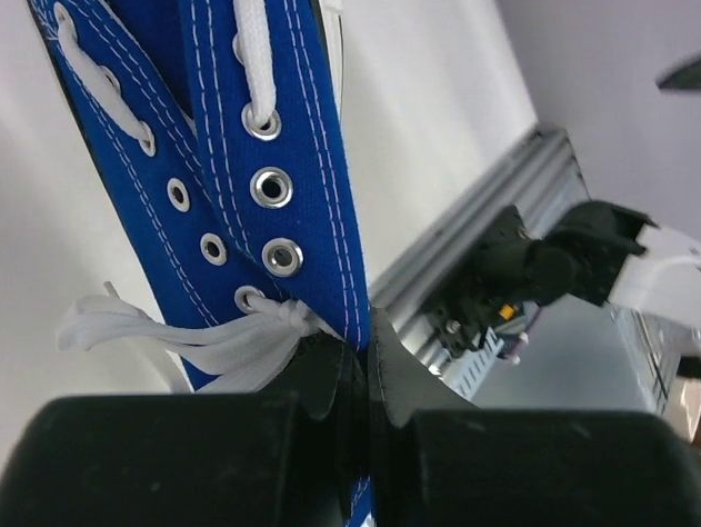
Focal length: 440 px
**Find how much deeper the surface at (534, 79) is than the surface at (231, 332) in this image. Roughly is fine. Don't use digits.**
four hundred sixty-seven millimetres

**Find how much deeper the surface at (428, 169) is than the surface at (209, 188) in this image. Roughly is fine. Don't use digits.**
three hundred nineteen millimetres

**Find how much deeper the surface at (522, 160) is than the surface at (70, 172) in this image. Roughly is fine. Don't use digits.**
three hundred twenty-nine millimetres

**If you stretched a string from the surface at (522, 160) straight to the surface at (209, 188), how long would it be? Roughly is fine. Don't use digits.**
five hundred thirty-six millimetres

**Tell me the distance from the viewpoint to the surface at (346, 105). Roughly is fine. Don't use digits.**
three hundred sixty-three millimetres

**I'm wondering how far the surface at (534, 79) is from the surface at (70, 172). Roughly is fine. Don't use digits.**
five hundred eighty-three millimetres

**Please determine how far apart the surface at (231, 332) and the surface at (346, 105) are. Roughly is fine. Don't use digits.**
two hundred eighty-one millimetres

